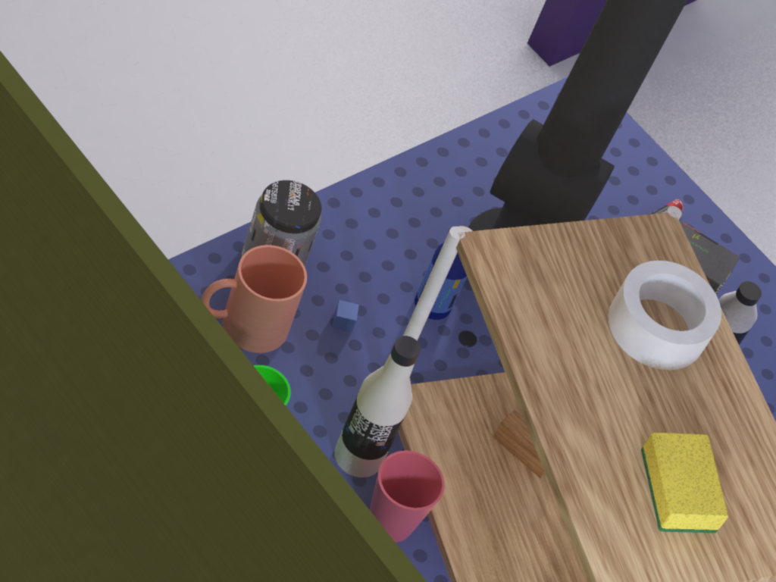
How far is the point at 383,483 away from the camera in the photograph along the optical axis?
82.70 inches

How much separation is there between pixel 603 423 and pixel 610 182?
0.739 meters

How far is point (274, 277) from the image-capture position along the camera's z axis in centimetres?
223.5

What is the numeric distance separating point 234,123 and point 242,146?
0.055 metres

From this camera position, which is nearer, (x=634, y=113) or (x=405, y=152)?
(x=405, y=152)

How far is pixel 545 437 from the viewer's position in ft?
6.071

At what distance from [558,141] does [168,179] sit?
115.6 cm

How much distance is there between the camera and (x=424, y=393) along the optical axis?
2.233m

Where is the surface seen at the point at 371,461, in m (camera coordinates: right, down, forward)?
(-0.019, 0.200, 2.129)

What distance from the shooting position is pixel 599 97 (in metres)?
2.149

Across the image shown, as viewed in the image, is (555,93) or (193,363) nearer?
(193,363)

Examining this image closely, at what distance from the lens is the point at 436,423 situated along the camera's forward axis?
2.210 metres

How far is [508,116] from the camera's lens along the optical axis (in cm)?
258.0

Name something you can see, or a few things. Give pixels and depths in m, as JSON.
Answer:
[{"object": "jar", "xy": [286, 219], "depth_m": 2.206}, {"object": "coin", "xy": [467, 339], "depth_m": 2.319}]

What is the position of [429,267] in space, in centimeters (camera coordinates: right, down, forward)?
(5.2, -3.0, 228.0)

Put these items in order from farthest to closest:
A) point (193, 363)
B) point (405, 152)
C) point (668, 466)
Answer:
point (405, 152), point (668, 466), point (193, 363)

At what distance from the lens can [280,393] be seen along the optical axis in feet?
6.949

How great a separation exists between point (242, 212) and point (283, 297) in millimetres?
963
